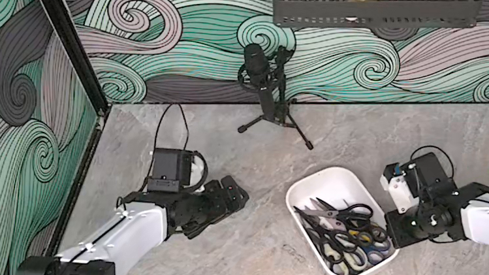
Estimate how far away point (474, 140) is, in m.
1.164
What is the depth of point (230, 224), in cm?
101.4
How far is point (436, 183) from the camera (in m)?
0.746
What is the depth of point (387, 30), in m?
1.121
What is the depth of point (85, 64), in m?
1.151
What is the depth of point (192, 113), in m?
1.227
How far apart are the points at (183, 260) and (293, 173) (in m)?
0.310
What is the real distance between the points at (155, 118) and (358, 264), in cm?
63.4
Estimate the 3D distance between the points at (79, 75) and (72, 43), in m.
0.097
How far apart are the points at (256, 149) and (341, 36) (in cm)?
33.7
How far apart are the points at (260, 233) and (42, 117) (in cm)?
53.0
